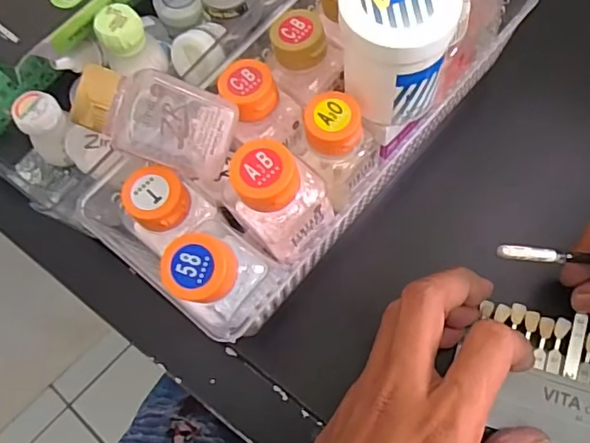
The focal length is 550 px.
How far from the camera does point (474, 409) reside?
0.227m

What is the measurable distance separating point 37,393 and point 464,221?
0.740 meters

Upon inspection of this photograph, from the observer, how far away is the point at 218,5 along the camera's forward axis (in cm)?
34.7

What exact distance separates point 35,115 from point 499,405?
30.9 centimetres

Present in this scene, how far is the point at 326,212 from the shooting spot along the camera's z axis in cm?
28.9

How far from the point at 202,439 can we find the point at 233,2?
33.6 centimetres

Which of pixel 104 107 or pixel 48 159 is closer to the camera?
pixel 104 107

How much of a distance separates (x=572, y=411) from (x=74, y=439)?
3.063 ft

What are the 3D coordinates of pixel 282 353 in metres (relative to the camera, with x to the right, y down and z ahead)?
(-0.007, 0.086, 0.352)

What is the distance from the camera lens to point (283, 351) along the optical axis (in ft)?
1.156

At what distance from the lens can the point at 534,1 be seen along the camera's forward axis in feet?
1.026

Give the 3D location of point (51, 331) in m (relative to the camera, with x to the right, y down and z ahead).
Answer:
(-0.388, 0.182, 0.926)

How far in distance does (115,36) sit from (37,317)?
27.64 inches

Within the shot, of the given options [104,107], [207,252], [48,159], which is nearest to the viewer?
[207,252]

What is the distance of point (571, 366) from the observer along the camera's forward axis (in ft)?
0.943

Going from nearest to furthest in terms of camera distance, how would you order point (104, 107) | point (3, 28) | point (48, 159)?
point (104, 107)
point (3, 28)
point (48, 159)

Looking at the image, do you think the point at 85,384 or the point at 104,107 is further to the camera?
the point at 85,384

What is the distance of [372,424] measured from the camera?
0.787ft

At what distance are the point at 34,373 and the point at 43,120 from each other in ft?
2.313

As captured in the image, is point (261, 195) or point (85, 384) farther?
point (85, 384)

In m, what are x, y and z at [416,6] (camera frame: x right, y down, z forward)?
(0.056, -0.096, 0.251)

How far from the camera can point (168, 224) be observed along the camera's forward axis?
28.1 cm

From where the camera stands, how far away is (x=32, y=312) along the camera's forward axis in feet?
2.924
